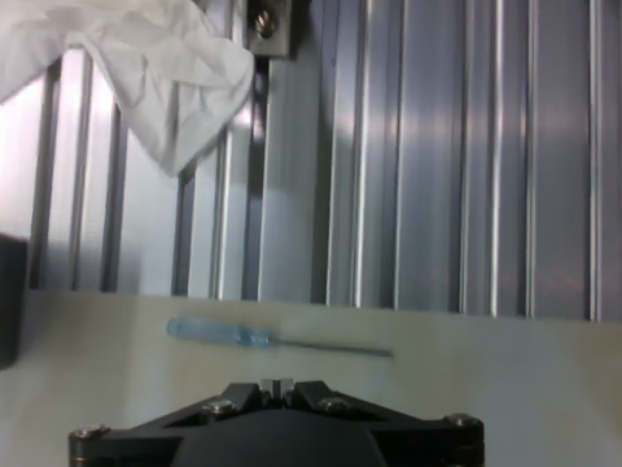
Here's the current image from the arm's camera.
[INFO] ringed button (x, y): Not in view
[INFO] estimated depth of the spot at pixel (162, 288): 13.0 inches
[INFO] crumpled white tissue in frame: True
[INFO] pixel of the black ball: Black ball not found
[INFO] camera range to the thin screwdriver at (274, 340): 13.0 inches
